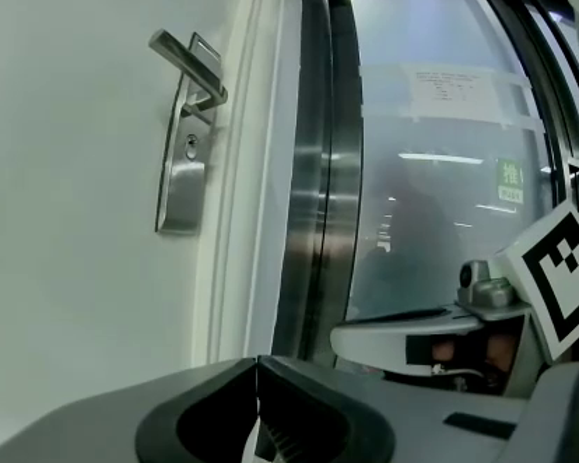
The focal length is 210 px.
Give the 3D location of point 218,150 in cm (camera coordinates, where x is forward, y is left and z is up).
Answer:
(32.5, 11.1, 13.5)

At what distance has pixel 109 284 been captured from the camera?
17.7 cm

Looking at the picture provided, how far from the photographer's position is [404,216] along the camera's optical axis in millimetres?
630

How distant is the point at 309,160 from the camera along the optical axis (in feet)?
2.052

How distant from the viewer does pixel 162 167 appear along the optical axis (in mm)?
243

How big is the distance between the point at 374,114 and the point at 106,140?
2.491 ft

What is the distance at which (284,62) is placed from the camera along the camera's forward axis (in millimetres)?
501

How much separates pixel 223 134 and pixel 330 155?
0.459 meters

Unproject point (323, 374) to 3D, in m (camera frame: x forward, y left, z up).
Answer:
(0.082, -0.017, -0.062)

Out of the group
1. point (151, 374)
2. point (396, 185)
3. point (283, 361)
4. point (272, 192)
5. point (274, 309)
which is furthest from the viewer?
point (396, 185)

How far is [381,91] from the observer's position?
67.1 centimetres

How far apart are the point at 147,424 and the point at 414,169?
771mm

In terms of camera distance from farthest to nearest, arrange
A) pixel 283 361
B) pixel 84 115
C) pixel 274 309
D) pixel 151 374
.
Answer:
pixel 274 309 → pixel 151 374 → pixel 84 115 → pixel 283 361

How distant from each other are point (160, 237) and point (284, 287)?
0.406 m

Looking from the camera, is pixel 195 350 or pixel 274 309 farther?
pixel 274 309

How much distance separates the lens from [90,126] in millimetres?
149

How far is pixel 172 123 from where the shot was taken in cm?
25.0

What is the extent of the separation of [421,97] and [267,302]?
2.682ft

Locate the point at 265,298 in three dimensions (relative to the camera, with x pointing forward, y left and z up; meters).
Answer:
(0.488, 0.057, -0.162)

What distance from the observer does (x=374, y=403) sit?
0.058 metres

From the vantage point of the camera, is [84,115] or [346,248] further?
[346,248]

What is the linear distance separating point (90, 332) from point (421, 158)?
0.853 meters

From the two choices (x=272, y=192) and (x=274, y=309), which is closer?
(x=272, y=192)
